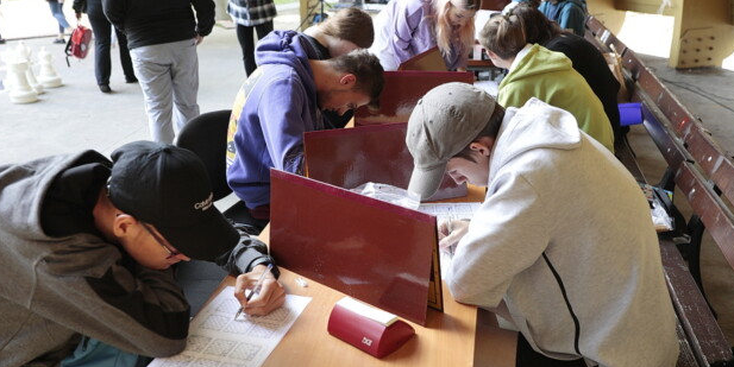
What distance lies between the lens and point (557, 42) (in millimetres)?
3405

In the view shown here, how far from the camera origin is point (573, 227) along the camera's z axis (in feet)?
4.70

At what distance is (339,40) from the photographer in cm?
274

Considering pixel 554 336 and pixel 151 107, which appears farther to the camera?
pixel 151 107

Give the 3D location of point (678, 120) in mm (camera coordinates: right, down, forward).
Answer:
(1441, -292, 2998)

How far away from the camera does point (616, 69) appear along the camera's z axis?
167 inches

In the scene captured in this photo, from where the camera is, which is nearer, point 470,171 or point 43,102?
point 470,171

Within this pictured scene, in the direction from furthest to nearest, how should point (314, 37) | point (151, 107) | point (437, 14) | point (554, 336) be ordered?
point (151, 107) → point (437, 14) → point (314, 37) → point (554, 336)

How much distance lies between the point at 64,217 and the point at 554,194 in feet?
3.37

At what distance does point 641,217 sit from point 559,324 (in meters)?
0.32

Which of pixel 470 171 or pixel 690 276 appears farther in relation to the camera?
pixel 690 276

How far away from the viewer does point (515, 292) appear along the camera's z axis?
5.08 ft

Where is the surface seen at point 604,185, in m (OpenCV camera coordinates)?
(0.53, 0.01, 1.45)

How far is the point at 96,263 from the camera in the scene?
1314 mm

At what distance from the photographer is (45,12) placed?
11820mm

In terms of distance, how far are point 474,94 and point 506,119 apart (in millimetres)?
102

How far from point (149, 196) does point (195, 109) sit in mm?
3571

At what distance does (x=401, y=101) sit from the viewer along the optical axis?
276 centimetres

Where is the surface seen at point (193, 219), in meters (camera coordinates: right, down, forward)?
(-0.36, 0.07, 1.33)

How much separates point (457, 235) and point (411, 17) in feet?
7.51

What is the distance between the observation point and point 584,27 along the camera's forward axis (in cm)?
587

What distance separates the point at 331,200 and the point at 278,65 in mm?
927

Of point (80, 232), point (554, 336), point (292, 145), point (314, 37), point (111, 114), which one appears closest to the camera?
point (80, 232)
